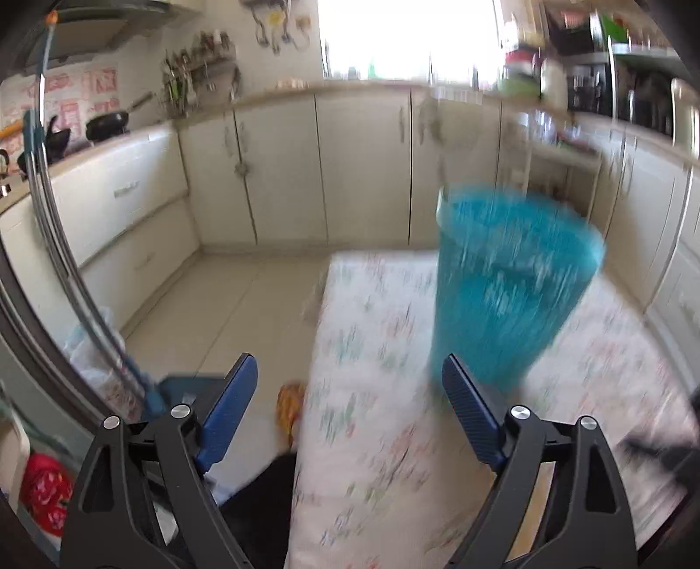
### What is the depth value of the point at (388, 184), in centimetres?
103.9 centimetres.

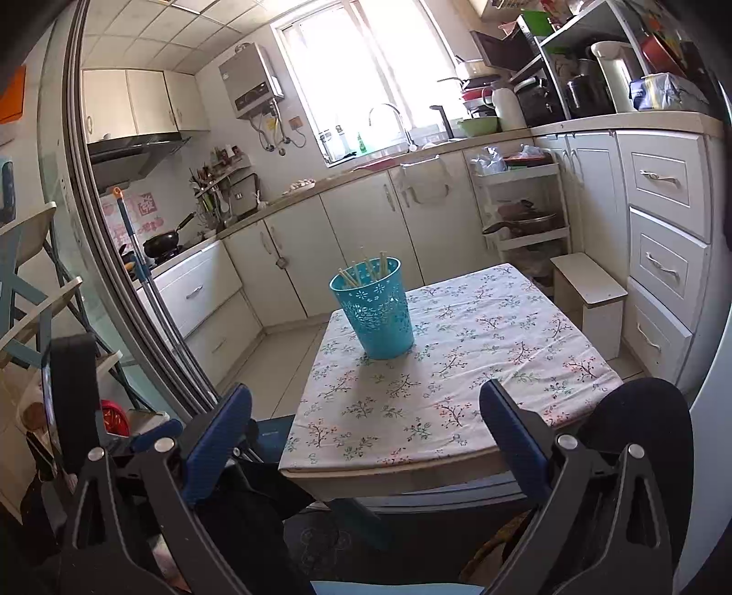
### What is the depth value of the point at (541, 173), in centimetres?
85.0 centimetres.

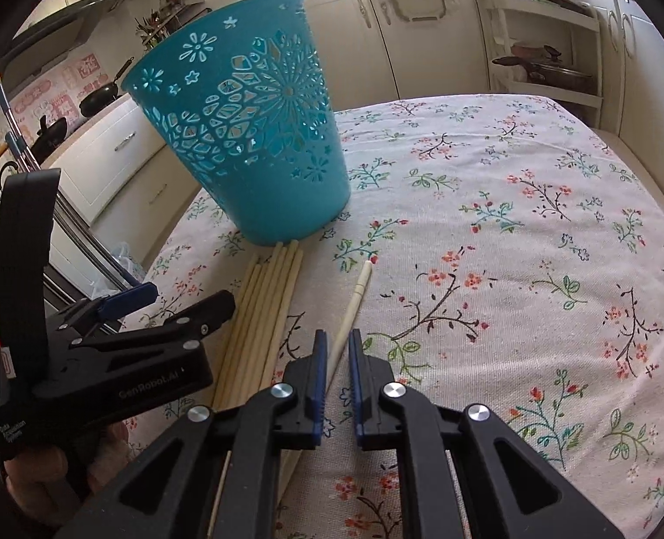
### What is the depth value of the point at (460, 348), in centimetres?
10.9 centimetres.

